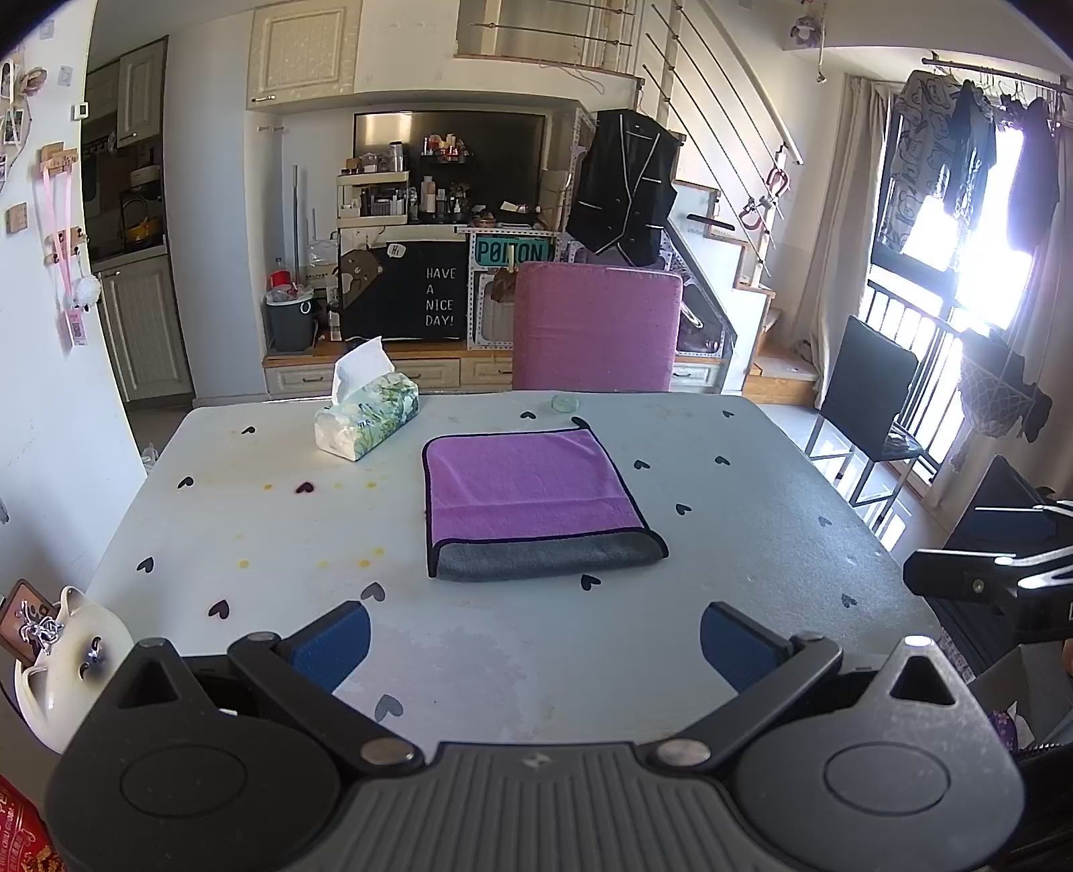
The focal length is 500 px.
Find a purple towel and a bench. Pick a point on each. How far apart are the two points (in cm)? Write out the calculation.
Purple towel: at (529, 489), depth ≈ 70.3 cm
Bench: at (738, 483), depth ≈ 77.1 cm
Difference in the image plane ≈ 33.9 cm
Depth difference = 77.1 − 70.3 = 6.8 cm
Straight-line distance = √(difference in the image plane² + depth difference²) = √(33.9² + 6.8²) = 34.6 cm
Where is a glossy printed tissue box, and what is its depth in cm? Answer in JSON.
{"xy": [369, 422], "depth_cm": 71.5}
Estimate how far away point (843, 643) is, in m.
0.52
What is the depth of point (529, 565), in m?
0.58
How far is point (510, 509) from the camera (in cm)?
66.7
